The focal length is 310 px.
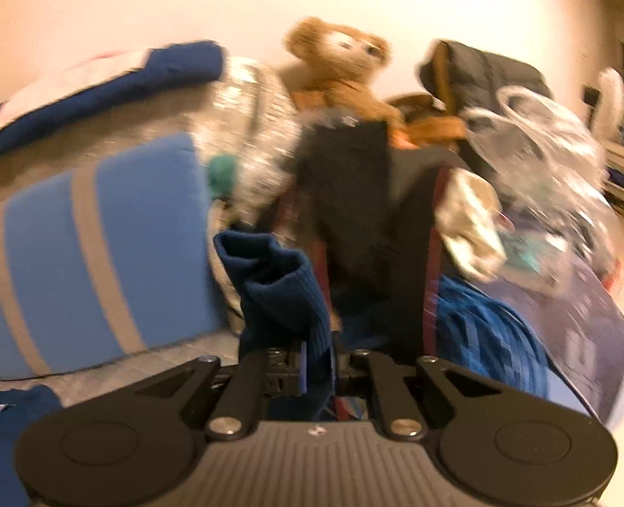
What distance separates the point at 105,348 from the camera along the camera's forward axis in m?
0.428

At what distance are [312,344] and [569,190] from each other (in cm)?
56.5

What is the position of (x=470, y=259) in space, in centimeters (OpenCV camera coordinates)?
(18.3, 0.6, 32.6)

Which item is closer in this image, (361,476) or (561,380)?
(361,476)

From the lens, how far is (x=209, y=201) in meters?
0.490

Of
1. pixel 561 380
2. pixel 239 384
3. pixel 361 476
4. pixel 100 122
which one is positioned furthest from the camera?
pixel 100 122

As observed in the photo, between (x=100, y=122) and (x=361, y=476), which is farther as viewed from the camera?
(x=100, y=122)

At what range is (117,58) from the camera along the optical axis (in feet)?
1.291

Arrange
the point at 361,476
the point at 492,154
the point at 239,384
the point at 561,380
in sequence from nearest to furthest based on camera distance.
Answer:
the point at 361,476 → the point at 239,384 → the point at 561,380 → the point at 492,154

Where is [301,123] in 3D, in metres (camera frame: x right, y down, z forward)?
(-0.019, -0.227, 0.507)

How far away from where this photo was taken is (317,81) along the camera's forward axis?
0.651 meters

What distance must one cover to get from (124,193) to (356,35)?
60.0 centimetres

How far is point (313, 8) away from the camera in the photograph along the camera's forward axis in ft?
2.111

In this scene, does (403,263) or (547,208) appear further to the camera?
(547,208)

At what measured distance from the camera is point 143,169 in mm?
420

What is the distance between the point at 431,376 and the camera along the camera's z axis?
0.241ft

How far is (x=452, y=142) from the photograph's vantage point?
1.995 feet

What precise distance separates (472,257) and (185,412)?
0.345 metres

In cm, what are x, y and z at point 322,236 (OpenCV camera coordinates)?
(1.4, -2.2, 40.5)

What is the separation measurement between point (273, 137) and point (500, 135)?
0.471 metres

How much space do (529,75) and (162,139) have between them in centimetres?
102.2

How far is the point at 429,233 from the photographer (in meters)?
0.347

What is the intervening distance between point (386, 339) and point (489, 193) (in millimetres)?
250
